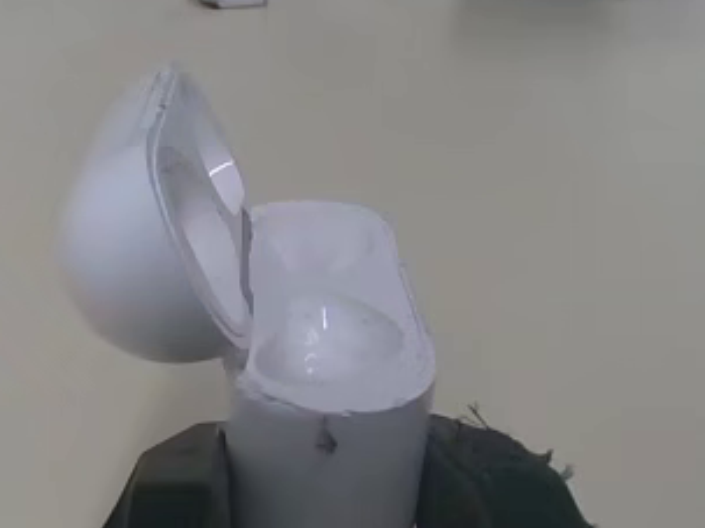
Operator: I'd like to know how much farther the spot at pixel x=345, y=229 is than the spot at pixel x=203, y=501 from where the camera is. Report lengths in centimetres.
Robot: 3.5
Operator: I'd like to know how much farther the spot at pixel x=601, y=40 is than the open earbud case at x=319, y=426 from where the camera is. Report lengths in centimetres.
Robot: 22.5
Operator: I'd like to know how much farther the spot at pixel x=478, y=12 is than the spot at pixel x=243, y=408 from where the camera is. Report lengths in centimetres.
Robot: 23.9
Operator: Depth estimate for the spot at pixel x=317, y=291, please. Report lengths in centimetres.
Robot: 9.4
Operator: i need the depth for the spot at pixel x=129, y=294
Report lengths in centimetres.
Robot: 8.6
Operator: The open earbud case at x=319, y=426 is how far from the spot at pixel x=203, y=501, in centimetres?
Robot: 1.3
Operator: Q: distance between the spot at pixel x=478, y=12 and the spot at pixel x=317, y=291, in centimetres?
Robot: 24.7
